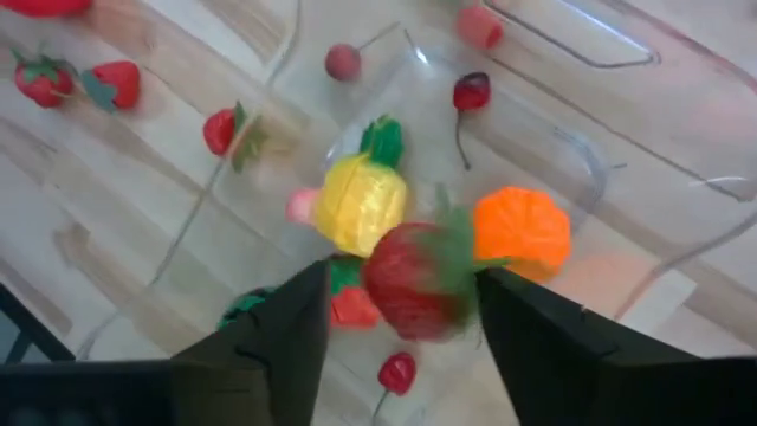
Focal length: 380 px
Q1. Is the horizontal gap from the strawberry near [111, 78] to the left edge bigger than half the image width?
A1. no

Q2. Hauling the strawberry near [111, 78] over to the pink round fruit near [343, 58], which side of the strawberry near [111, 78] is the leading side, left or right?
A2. right

